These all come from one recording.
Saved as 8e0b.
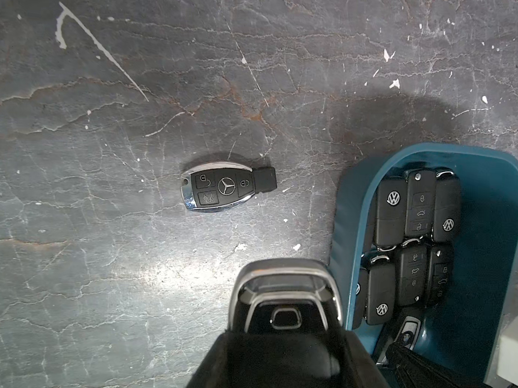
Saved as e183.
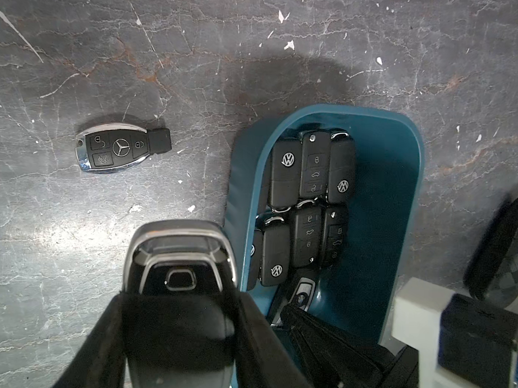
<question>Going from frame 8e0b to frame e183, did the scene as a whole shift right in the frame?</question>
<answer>no</answer>
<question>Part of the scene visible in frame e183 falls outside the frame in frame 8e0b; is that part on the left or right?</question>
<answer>right</answer>
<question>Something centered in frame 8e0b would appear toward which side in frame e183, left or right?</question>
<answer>left</answer>
